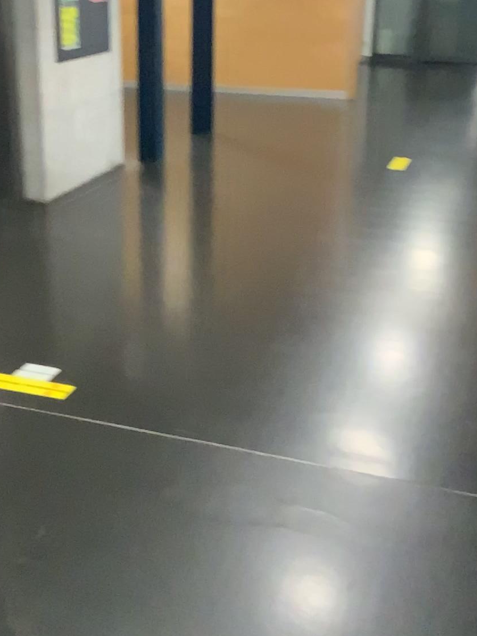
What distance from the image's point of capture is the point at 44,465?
9.07 ft

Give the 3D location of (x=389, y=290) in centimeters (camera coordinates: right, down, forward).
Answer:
(69, -13, 420)

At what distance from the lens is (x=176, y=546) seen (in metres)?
2.43

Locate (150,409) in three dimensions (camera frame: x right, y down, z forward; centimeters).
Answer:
(-30, 31, 312)

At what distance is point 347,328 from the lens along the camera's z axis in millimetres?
3780

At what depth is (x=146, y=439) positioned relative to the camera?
116 inches

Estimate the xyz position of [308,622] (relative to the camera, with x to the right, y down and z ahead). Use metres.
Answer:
(0.16, 0.70, 2.18)

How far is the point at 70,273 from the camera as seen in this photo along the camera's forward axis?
434cm

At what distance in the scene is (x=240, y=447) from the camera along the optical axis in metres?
2.91

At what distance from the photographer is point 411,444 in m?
2.95

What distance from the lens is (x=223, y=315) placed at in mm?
3894

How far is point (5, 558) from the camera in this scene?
235 centimetres

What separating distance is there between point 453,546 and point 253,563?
21.1 inches
